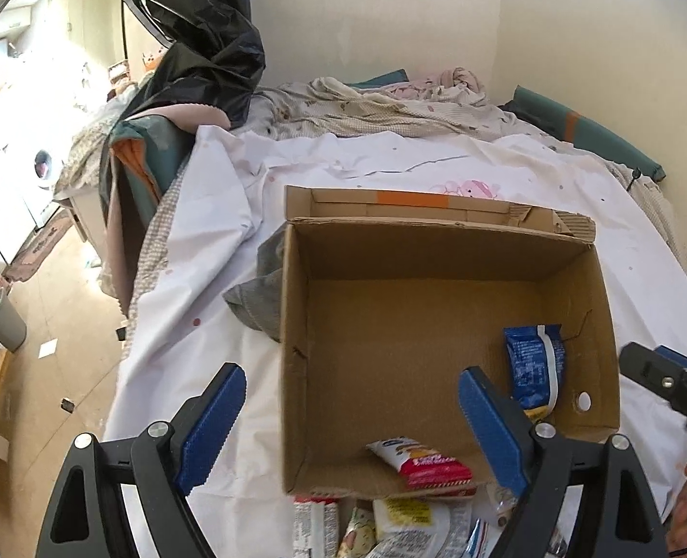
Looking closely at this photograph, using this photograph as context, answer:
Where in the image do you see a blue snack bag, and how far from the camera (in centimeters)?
(535, 363), 23.3 centimeters

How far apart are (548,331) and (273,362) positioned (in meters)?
0.285

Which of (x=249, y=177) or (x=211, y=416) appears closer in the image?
(x=211, y=416)

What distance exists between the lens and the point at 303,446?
0.212m

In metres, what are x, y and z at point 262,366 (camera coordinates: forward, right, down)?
(0.285, -0.082, 0.088)

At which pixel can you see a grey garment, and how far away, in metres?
[258, 297], 0.300 metres

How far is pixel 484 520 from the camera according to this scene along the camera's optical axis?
6.84 inches

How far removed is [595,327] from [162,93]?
2.448ft

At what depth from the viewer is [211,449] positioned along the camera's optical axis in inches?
2.92

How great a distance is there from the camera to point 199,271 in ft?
1.104

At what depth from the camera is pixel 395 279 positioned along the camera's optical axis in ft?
0.967

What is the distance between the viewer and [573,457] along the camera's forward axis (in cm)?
5.0

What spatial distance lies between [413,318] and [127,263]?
0.483m

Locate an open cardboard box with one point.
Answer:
[296,365]

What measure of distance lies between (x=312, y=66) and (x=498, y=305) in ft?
4.975

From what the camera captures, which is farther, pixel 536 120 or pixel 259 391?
pixel 536 120

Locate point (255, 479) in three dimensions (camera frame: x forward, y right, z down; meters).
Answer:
(0.204, -0.076, 0.170)

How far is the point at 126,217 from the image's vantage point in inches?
16.00

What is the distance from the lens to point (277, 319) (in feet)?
0.936

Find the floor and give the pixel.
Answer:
(59,325)

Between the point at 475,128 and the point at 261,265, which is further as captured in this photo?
the point at 475,128

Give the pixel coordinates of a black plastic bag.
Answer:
[205, 40]
